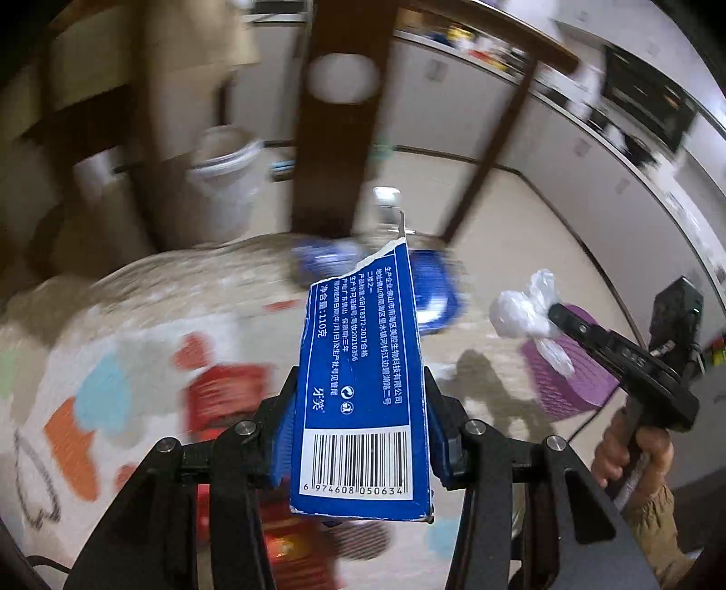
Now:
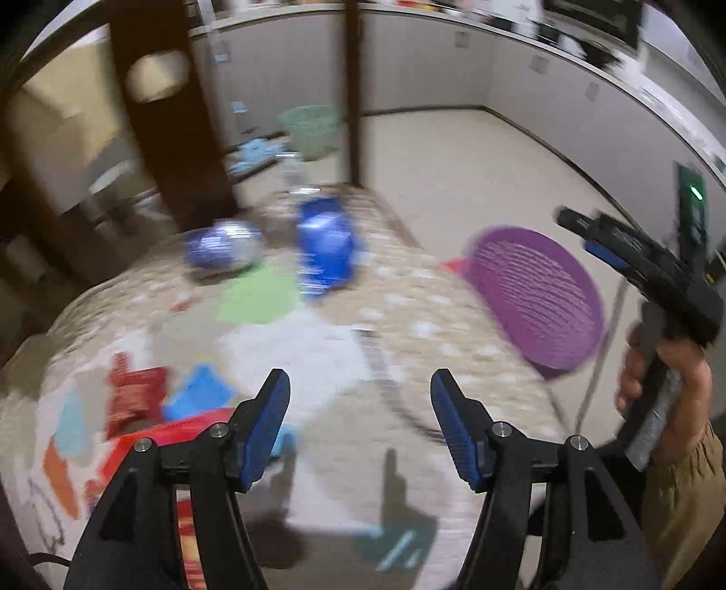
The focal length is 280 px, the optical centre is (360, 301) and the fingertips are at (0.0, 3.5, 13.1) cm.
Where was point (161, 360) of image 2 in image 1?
[251, 355]
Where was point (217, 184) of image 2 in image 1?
[339, 199]
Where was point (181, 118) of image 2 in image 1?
[343, 125]
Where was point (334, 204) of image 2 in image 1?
[437, 259]
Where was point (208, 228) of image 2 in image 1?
[327, 241]
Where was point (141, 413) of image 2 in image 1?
[243, 410]
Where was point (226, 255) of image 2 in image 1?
[339, 272]
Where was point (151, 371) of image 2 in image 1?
[249, 367]
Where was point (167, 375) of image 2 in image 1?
[264, 374]
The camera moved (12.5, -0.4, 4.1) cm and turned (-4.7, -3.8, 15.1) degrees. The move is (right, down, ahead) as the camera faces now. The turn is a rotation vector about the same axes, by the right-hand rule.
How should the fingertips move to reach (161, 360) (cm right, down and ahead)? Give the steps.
Same point in image 1: (251, 355)
Lens distortion: too large to triangulate
Estimated depth ≈ 22.2 cm
Right of the camera ≈ -19.9 cm
Down from the camera ≈ 5.8 cm
From the fingertips = (right, down, depth) - fingertips = (-19.9, 5.8, 22.2) - (0.0, 3.5, 13.1) = (-19.9, 2.3, 9.1) cm
Between the fingers? no
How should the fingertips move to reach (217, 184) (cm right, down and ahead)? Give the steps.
Same point in image 1: (339, 199)
Lens distortion: too large to triangulate
Estimated depth ≈ 25.1 cm
Right of the camera ≈ -15.3 cm
Down from the camera ≈ -12.4 cm
From the fingertips = (right, down, depth) - fingertips = (-15.3, -12.4, 25.1) - (0.0, 3.5, 13.1) = (-15.3, -15.9, 12.0) cm
Between the fingers? no
